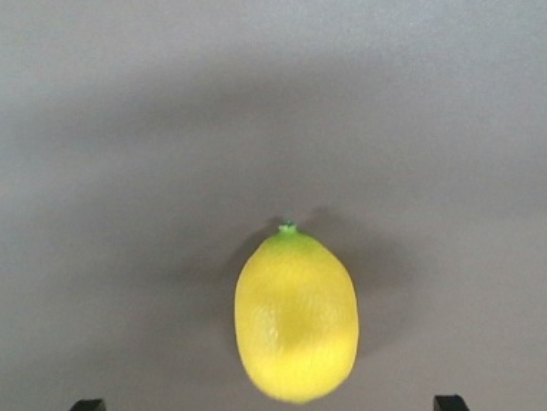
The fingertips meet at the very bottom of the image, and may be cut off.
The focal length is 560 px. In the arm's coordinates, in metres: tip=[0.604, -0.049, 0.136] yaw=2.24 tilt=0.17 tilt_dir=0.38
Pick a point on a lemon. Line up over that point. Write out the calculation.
Lemon: at (297, 321)
Spot straight below the gripper: (290, 288)
Error right in the image ≈ 0.003 m
Error up in the image ≈ -0.012 m
Image right, in the arm's axes = (cos(yaw), sin(yaw)) = (cos(2.24), sin(2.24)) = (-0.620, 0.784)
Image up, in the arm's axes = (-sin(yaw), cos(yaw)) = (-0.784, -0.620)
Move = error right × image right + error up × image up = 0.003 × (-0.620, 0.784) + (-0.012) × (-0.784, -0.620) = (0.008, 0.010) m
Goal = tip + move = (0.604, -0.049) + (0.008, 0.010) = (0.612, -0.039) m
Distance to move = √(0.008² + 0.010²) = 0.013 m
Lined up to begin with (within 0.02 m)? 0.013 < 0.02, so yes
